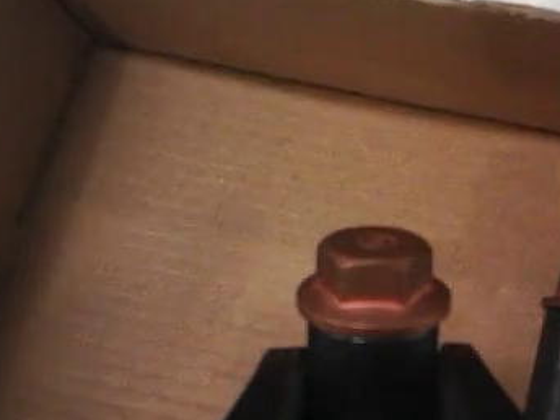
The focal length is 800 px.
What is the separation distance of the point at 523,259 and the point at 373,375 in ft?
0.399

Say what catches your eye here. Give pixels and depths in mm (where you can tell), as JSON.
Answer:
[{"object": "bolt", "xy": [373, 279], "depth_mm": 102}, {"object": "cardboard box", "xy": [383, 35]}]

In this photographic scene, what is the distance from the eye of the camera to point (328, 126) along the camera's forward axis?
0.230 meters

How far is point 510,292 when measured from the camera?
21.0 cm

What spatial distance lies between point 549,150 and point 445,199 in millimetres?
33

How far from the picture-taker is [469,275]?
0.213 m

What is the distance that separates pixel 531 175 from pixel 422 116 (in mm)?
35

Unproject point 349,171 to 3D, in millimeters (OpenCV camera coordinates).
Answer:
(20, -11, 225)

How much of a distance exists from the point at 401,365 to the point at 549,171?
0.133 metres

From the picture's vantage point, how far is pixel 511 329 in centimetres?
20.7

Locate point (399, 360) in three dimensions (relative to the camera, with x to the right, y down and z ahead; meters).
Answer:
(0.016, 0.020, 0.103)

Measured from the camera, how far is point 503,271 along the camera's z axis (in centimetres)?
21.2

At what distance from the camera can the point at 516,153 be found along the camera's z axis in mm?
221

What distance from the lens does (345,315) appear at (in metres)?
0.103

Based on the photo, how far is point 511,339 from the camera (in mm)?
207
